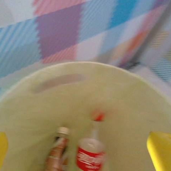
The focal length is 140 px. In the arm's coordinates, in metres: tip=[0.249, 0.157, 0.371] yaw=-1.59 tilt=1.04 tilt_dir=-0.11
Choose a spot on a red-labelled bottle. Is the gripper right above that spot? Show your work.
Red-labelled bottle: at (90, 156)
Where the gripper would land: (59, 165)
Error right in the image ≈ 0.061 m
Error up in the image ≈ 0.013 m
Image right, in the arm's axes = (cos(yaw), sin(yaw)) = (cos(-1.59), sin(-1.59)) = (-0.019, -1.000)
Image up, in the arm's axes = (-sin(yaw), cos(yaw)) = (1.000, -0.019)
Move = error right × image right + error up × image up = 0.061 × (-0.019, -1.000) + 0.013 × (1.000, -0.019) = (0.012, -0.061) m
Target = tip + move = (0.249, 0.157) + (0.012, -0.061) = (0.261, 0.096) m
Length of the move = √(0.012² + (-0.061)²) = 0.062 m
Lined up (within 0.02 m)? 0.062 ≥ 0.02, so no
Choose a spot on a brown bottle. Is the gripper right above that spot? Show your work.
Brown bottle: at (57, 151)
Where the gripper would land: (59, 165)
Error right in the image ≈ -0.008 m
Error up in the image ≈ 0.032 m
Image right, in the arm's axes = (cos(yaw), sin(yaw)) = (cos(-1.59), sin(-1.59)) = (-0.019, -1.000)
Image up, in the arm's axes = (-sin(yaw), cos(yaw)) = (1.000, -0.019)
Move = error right × image right + error up × image up = -0.008 × (-0.019, -1.000) + 0.032 × (1.000, -0.019) = (0.032, 0.007) m
Target = tip + move = (0.249, 0.157) + (0.032, 0.007) = (0.281, 0.164) m
Length of the move = √(0.032² + 0.007²) = 0.033 m
Lined up (within 0.02 m)? 0.033 ≥ 0.02, so no
